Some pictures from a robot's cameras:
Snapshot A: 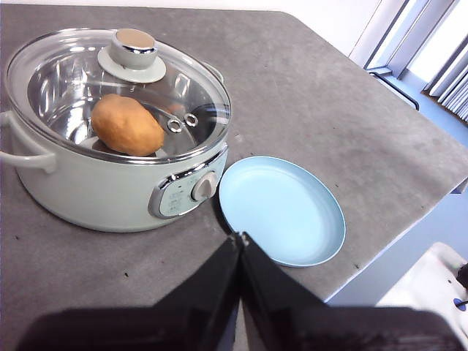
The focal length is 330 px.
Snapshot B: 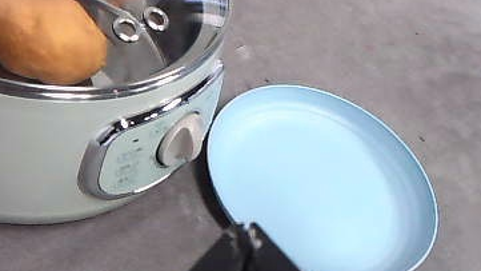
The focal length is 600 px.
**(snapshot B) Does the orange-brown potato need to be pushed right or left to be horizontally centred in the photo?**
right

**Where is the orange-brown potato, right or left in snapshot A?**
left

